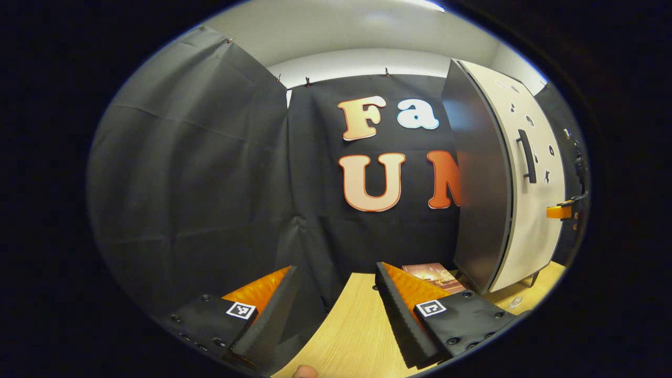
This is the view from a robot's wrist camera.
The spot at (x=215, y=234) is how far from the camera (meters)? 0.435 m
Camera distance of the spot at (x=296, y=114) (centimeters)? 95.9 cm
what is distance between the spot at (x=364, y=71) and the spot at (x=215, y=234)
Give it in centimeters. 153.8 cm
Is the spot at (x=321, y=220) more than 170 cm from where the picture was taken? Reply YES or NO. NO
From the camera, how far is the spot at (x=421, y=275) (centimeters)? 46.8 cm
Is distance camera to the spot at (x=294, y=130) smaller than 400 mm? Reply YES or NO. NO
